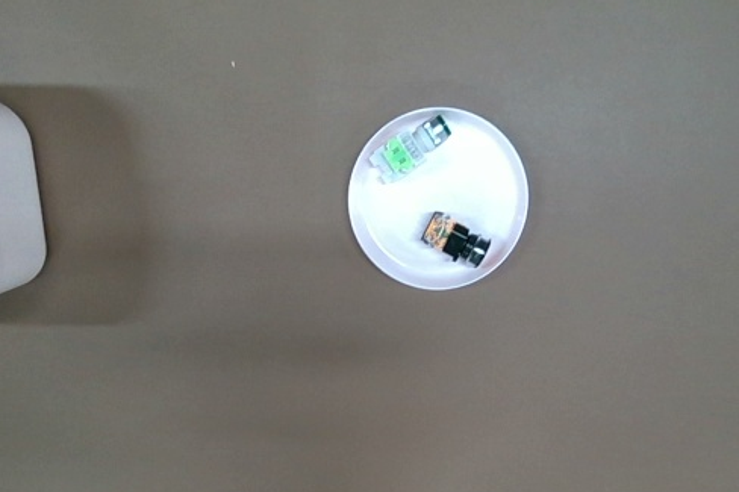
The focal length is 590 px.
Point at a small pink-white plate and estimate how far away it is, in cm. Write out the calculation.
Location: (498, 179)
Edge pixels: (347, 199), (529, 199)
Span in the image = 529 - 347 = 182 px
Physical span: about 18.8 cm
Depth = focal length * physical span / span in the image = 590 * 18.8 / 182 = 60.9 cm
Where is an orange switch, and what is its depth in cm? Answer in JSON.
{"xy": [456, 238], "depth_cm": 60.3}
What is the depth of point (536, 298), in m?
0.639
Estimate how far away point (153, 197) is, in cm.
63.1
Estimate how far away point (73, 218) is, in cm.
64.1
